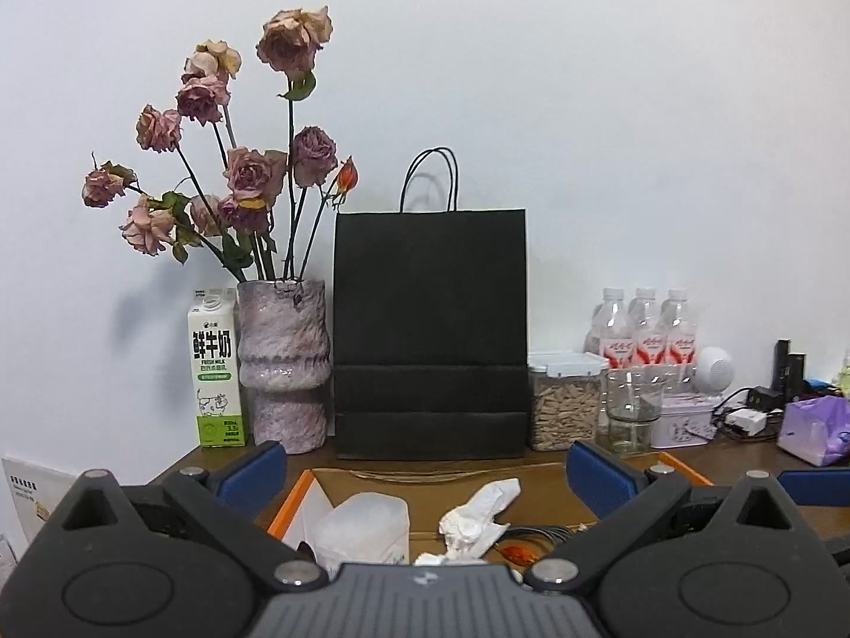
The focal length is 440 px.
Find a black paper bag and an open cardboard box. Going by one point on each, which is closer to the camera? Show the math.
Black paper bag: at (431, 330), depth: about 56.3 cm
Open cardboard box: at (299, 501), depth: about 30.8 cm
Comparison: 30.8 < 56.3
Closer to the camera: open cardboard box
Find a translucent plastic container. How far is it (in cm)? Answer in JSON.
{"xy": [366, 530], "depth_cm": 25.2}
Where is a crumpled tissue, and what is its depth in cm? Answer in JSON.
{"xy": [478, 510], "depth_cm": 34.9}
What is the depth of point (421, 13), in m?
0.613
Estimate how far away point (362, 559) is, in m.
0.235
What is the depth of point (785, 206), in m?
0.639
